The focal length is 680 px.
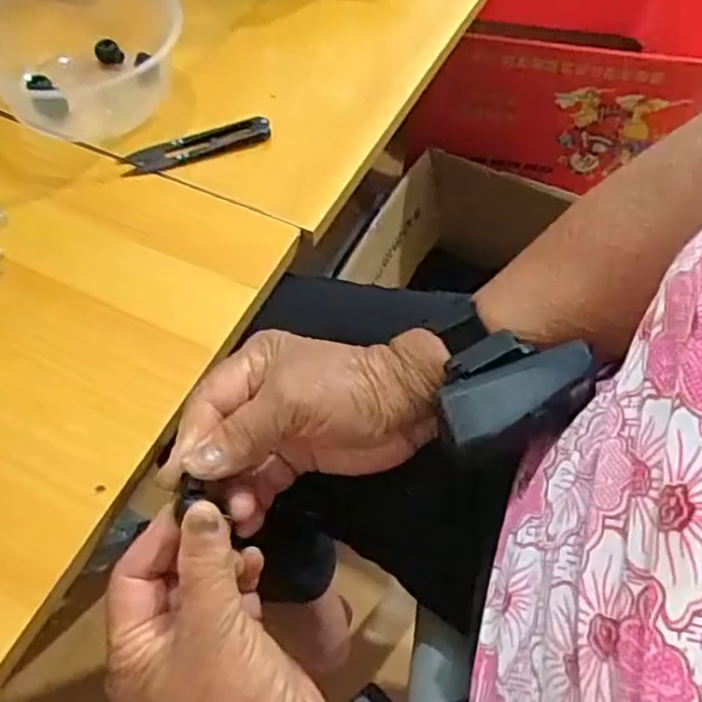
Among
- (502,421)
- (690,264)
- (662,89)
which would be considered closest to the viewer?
(690,264)

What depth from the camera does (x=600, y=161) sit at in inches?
35.35

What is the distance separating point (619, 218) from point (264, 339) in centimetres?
17.3

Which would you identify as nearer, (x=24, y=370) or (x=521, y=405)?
(x=521, y=405)

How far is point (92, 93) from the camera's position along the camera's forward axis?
0.49 m

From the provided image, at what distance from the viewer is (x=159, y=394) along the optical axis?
1.195 feet

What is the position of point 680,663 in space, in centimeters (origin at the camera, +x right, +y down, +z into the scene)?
(8.0, 7.6, 16.7)

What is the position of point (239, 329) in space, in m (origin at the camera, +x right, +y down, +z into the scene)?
(-0.065, -0.013, 0.396)

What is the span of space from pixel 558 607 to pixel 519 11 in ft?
3.47

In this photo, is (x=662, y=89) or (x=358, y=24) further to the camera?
(x=662, y=89)

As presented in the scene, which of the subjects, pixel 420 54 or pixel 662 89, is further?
pixel 662 89

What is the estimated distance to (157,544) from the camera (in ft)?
1.00

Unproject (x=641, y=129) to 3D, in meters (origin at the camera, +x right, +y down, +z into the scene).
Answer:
(0.361, -0.275, 0.849)

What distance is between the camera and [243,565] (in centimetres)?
32.0

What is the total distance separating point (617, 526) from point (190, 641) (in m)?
0.17

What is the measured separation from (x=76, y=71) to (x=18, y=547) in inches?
13.69

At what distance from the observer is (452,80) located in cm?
82.4

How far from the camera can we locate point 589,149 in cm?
88.5

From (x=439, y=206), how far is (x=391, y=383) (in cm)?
65.5

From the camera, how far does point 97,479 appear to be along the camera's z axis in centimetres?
34.0

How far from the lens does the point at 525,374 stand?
28.5 cm

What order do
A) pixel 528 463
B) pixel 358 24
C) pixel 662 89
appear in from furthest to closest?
pixel 662 89 → pixel 358 24 → pixel 528 463

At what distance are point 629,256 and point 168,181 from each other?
29.2 centimetres
